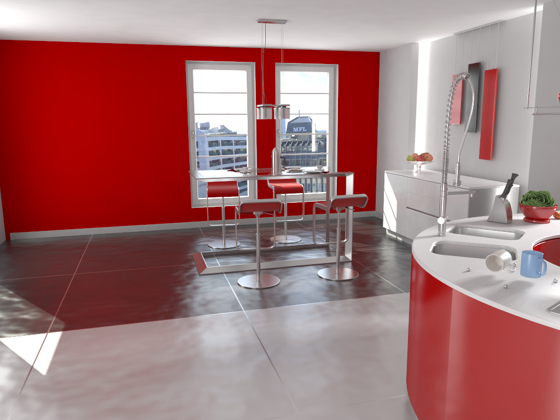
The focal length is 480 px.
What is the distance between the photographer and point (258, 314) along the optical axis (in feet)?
13.0

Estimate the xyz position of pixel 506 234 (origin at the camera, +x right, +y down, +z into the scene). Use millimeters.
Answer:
(1414, 156, 3033)

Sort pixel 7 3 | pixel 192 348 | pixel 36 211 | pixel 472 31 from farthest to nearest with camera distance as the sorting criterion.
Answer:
pixel 36 211, pixel 472 31, pixel 7 3, pixel 192 348

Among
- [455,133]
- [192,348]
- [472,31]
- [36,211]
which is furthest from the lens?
[36,211]

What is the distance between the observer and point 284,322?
12.4 ft

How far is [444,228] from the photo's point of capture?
2.83m

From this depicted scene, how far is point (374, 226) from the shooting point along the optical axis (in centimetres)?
725

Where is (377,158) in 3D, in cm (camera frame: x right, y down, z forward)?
(157, -82, 782)

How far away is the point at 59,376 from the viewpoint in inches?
119

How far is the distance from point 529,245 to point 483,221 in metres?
0.63

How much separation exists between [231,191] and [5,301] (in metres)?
2.68

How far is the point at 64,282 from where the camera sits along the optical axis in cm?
479

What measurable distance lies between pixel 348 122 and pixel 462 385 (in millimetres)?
5992

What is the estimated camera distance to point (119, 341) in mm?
3491

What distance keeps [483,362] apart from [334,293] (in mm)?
2559

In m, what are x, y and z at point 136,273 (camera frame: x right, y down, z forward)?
(-1.50, 0.66, 5.05)

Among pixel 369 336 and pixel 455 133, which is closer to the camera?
pixel 369 336

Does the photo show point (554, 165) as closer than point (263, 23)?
Yes

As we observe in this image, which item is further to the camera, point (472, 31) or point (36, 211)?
point (36, 211)

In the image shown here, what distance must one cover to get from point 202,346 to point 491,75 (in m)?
4.28

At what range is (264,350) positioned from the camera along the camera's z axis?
3332mm

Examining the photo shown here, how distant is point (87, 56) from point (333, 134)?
3.73 metres

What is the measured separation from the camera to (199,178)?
4.82 m
